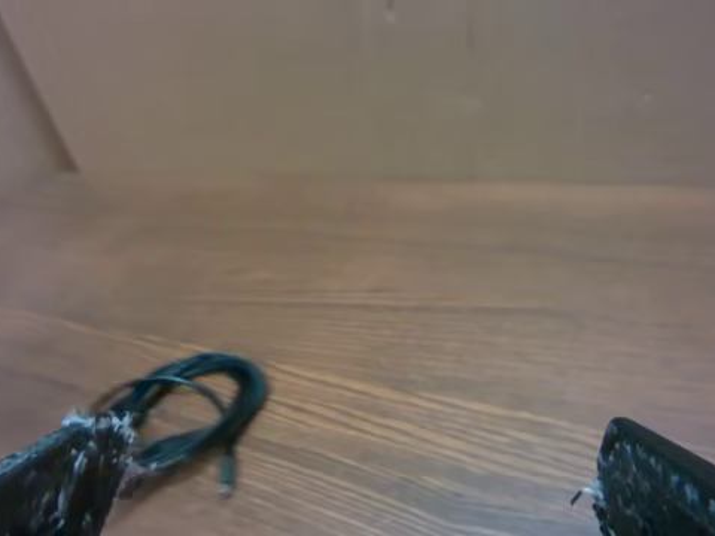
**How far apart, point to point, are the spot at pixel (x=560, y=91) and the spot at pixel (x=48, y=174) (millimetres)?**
994 millimetres

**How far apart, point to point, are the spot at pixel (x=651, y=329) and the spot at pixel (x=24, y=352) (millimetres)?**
610 millimetres

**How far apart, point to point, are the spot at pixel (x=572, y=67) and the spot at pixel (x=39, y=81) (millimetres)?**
921 millimetres

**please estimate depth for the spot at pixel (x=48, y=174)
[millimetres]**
1014 millimetres

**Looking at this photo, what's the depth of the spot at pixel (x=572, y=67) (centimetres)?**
54.4 centimetres

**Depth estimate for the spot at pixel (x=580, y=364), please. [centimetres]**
37.3 centimetres

